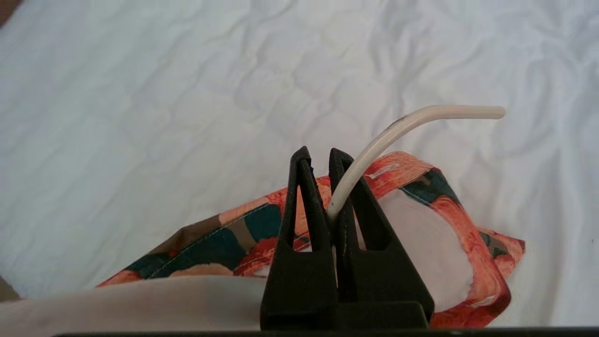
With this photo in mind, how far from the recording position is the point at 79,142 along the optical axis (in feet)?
1.429

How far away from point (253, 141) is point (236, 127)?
0.103 feet

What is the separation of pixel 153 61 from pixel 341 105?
11.28 inches

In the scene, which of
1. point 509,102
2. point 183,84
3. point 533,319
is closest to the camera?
point 533,319

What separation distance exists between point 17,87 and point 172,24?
0.266 m

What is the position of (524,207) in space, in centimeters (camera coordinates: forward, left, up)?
(31.6, -23.6, -4.0)

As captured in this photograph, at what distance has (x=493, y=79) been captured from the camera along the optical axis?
1.164ft

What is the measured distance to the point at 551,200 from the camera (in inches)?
12.29

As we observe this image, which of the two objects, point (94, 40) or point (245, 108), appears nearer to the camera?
point (245, 108)

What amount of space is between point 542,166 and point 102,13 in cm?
64.6

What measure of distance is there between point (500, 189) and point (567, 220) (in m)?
0.065

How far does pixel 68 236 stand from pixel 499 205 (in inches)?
21.33

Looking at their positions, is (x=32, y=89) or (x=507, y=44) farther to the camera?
(x=32, y=89)

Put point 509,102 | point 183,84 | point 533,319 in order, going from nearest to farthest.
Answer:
point 533,319
point 509,102
point 183,84

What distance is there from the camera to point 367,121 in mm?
377

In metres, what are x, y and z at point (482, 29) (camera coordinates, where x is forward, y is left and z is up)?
(0.369, -0.224, 0.173)

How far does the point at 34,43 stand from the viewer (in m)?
0.482

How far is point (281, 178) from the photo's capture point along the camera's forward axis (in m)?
0.376

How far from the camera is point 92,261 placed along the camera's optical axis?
39.8cm

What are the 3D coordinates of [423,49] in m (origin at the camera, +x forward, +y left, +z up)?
(0.379, -0.155, 0.151)

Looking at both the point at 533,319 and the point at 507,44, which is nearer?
the point at 533,319

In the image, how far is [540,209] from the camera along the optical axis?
312 millimetres

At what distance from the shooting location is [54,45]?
1.560ft
